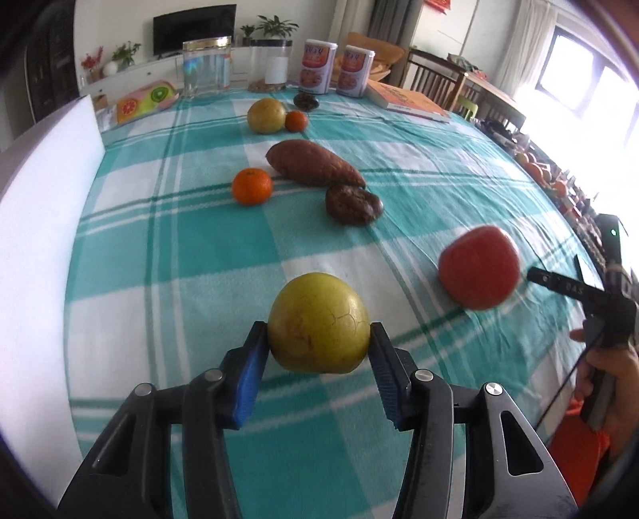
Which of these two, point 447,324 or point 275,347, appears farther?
point 447,324

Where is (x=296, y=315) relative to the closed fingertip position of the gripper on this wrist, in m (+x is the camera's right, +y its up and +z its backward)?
(-0.008, 0.014, 0.032)

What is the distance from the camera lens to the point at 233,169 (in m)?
0.225

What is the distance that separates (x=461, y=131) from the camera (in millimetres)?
476

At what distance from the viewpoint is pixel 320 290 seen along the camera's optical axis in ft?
0.338

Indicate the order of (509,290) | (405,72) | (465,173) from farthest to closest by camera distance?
(405,72)
(465,173)
(509,290)

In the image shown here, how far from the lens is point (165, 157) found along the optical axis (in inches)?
8.94

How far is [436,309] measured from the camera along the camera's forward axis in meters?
0.167

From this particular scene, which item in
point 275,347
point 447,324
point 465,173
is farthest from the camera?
point 465,173

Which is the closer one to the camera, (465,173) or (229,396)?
(229,396)

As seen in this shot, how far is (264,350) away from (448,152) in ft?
1.398

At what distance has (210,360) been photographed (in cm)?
12.5

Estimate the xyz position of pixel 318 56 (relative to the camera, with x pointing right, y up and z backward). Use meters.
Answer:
(0.003, 0.392, -0.342)

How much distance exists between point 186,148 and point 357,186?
0.674 ft

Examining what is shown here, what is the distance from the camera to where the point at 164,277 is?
0.483ft

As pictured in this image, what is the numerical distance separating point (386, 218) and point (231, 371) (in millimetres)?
184

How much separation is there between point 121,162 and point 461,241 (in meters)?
0.369

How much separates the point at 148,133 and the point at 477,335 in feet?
1.504

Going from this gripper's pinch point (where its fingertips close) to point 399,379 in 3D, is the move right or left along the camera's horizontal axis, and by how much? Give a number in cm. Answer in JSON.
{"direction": "right", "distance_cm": 2.8}

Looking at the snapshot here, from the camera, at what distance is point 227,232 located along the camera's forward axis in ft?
0.586

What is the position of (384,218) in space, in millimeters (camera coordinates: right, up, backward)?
(61, 41, -214)

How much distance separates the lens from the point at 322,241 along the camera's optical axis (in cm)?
18.8

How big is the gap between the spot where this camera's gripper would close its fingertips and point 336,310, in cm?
3.6

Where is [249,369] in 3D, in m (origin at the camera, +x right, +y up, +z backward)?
(-0.024, -0.037, -0.080)

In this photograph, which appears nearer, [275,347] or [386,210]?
[275,347]

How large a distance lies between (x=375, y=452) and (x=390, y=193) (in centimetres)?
23.0

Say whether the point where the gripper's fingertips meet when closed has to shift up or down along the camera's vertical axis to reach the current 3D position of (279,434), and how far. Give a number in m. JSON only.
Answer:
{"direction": "down", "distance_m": 0.056}
